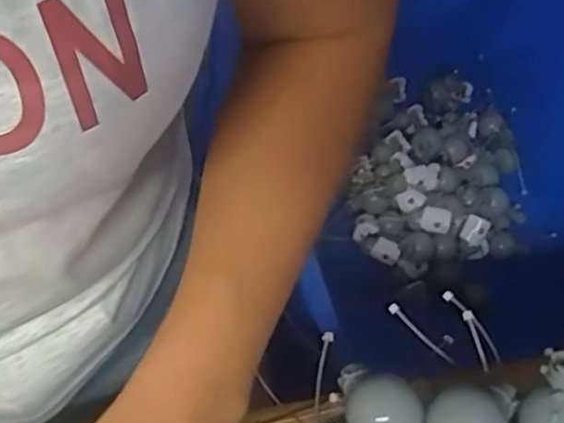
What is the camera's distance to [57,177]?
20.4 cm

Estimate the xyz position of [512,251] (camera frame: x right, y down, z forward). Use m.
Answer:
(0.278, 0.049, 0.886)

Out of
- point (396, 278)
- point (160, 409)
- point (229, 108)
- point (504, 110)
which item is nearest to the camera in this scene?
point (160, 409)

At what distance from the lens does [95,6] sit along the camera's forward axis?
6.97 inches

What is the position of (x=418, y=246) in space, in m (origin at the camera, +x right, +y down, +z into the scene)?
(0.153, 0.039, 0.812)

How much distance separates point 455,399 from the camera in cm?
34.0

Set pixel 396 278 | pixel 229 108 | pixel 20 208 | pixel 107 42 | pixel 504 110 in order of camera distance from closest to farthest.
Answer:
pixel 107 42
pixel 20 208
pixel 229 108
pixel 396 278
pixel 504 110

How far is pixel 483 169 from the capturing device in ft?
2.774

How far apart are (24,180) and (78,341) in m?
0.184

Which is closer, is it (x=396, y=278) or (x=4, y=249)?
(x=4, y=249)

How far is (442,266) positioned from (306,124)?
0.548 metres

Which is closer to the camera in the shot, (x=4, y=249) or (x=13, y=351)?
(x=4, y=249)

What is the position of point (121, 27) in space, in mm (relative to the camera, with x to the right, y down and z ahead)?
(-42, -49, 185)

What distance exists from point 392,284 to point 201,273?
0.572 metres

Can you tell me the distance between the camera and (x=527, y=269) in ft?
2.843

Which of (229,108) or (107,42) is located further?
(229,108)

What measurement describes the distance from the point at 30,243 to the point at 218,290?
77 millimetres

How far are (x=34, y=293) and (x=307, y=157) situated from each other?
13.3cm

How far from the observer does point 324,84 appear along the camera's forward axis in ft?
0.976

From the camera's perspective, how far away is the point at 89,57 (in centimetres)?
18.2

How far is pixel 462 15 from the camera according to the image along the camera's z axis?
944 mm

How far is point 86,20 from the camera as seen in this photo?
0.177 metres

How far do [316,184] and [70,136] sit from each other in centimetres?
13.2
